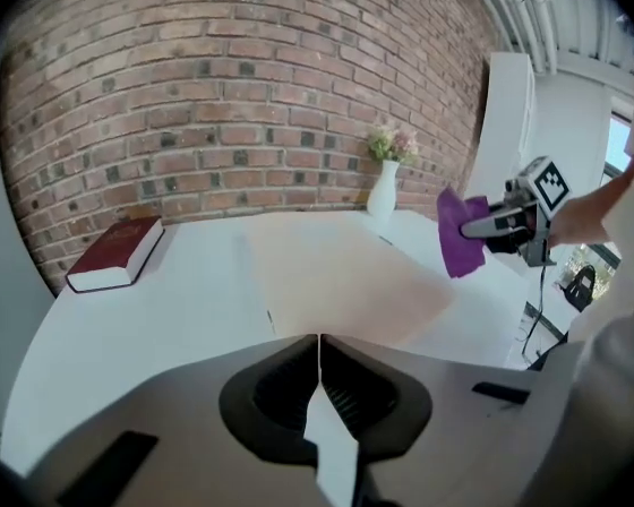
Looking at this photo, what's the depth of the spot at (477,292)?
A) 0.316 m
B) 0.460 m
A) 0.316 m
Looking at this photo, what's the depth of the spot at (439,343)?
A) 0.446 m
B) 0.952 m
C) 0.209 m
C) 0.209 m
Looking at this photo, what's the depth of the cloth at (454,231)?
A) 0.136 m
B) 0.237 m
B) 0.237 m
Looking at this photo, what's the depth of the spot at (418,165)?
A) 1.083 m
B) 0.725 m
B) 0.725 m
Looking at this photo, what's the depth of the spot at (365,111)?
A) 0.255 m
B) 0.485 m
B) 0.485 m
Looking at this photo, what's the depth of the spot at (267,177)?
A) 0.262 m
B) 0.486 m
B) 0.486 m
